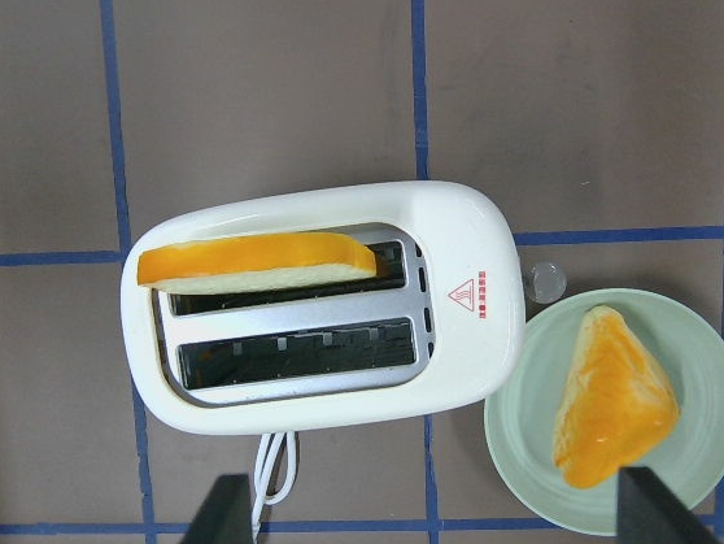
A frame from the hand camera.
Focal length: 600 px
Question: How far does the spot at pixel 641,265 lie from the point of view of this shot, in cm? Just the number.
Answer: 47.1

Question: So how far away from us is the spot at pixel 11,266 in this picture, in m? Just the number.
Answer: 0.519

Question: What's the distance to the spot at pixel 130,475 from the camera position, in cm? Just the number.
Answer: 53.7

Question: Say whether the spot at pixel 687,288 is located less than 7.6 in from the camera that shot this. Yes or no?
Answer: No

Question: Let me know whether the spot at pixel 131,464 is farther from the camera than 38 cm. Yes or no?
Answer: Yes

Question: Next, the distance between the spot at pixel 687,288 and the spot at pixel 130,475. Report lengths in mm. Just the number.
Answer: 496

